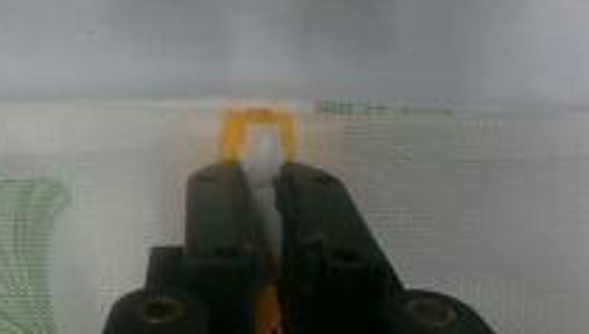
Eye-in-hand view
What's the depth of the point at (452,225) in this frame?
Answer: 13.0cm
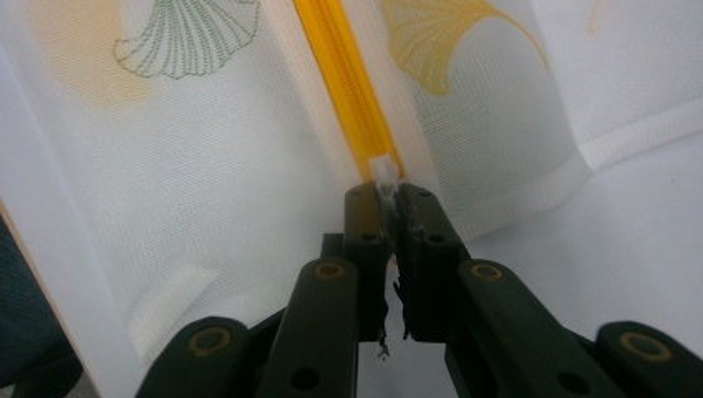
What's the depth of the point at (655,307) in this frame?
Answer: 13.9cm
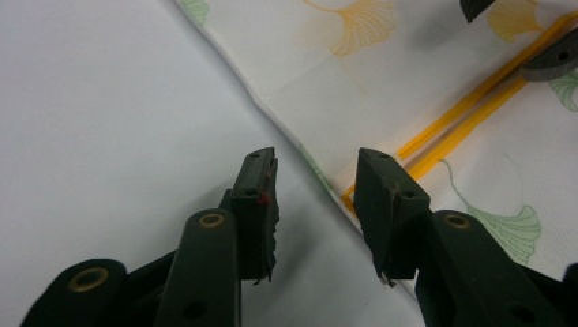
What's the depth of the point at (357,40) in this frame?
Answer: 18.0cm
